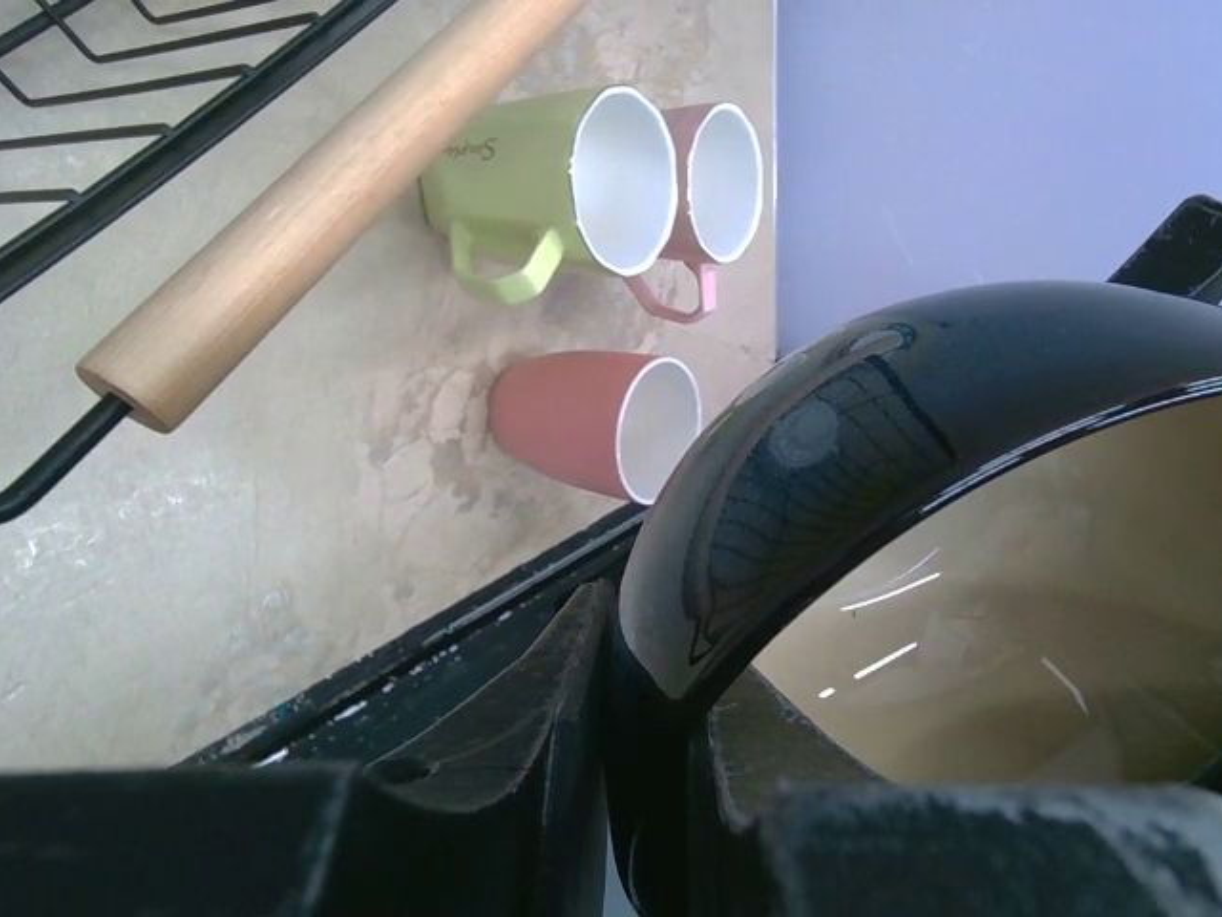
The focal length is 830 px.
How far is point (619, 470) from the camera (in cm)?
42.9
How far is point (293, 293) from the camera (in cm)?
16.3
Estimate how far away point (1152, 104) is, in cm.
62.3
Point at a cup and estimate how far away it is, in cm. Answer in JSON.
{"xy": [550, 182], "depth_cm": 35.5}
